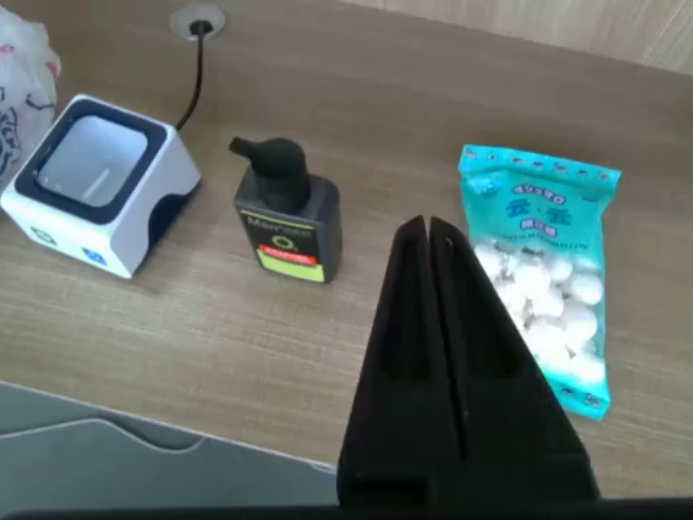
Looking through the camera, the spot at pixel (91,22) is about 57.7 centimeters away.
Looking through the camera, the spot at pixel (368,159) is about 48.5 centimeters away.
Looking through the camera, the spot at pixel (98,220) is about 36.2 centimeters away.
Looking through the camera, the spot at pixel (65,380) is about 37.3 centimeters away.
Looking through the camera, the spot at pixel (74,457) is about 98.5 centimeters away.
